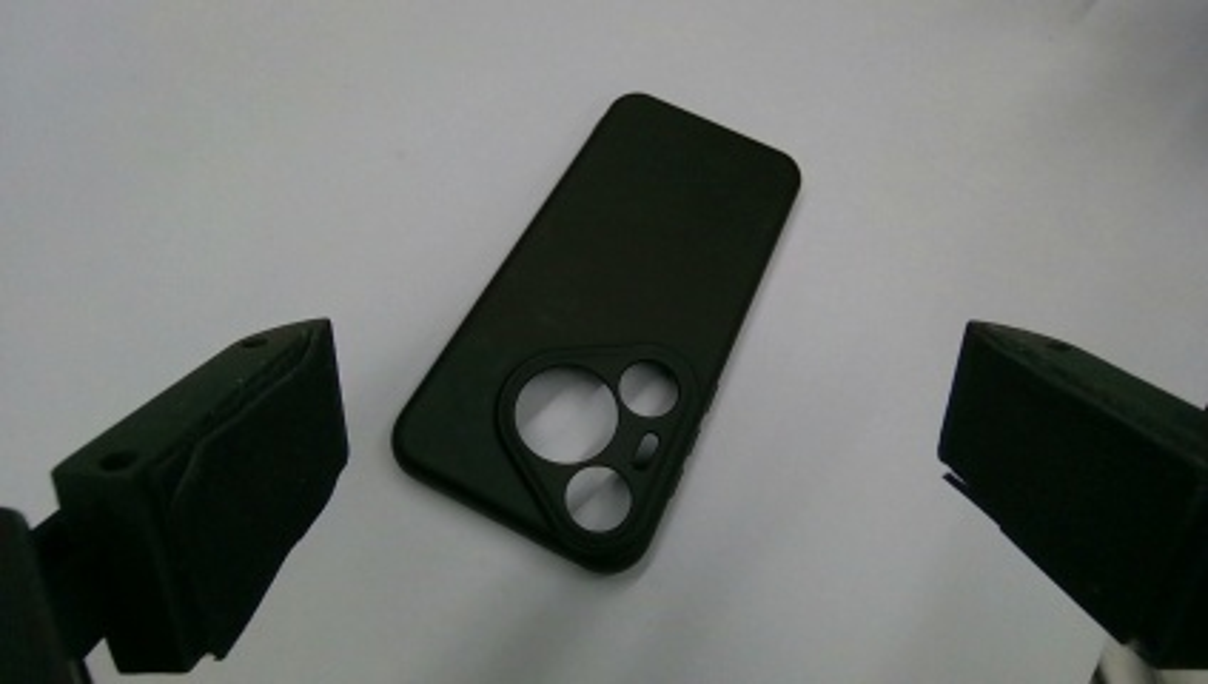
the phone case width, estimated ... 7.5 cm.
